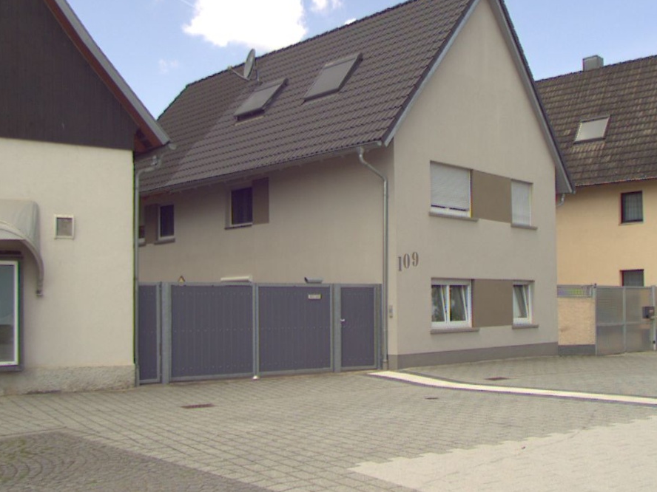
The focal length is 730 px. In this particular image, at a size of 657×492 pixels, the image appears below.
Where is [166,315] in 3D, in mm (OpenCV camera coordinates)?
(-2909, 1213, 13049)

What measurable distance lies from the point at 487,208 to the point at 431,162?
2.25 metres

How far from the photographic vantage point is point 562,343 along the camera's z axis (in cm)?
2043

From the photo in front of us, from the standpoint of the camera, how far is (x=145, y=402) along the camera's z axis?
10673 mm

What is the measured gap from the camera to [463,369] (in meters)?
15.2

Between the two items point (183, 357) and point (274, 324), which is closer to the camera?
point (183, 357)

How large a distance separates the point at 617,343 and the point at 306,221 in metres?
10.4

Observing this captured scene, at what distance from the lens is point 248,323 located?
14.0m

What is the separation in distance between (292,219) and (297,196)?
0.54 m

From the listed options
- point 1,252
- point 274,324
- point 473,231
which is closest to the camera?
point 1,252

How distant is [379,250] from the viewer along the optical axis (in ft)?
52.2

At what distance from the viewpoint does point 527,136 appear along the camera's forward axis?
64.5 feet

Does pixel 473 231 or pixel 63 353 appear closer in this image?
pixel 63 353

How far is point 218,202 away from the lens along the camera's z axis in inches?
778

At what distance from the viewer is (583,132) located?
2814 cm

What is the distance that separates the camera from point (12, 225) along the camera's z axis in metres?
11.0

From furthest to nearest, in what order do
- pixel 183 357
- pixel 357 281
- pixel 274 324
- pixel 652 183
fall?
pixel 652 183 → pixel 357 281 → pixel 274 324 → pixel 183 357

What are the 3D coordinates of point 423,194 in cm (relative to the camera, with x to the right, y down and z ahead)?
(207, -108, 1630)

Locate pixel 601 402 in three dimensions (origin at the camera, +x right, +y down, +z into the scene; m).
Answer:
(3.66, 2.03, 9.94)

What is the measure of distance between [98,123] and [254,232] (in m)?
6.90

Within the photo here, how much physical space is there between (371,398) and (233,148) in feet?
32.7

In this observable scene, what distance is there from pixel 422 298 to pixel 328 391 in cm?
460

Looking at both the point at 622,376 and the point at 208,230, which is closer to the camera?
the point at 622,376
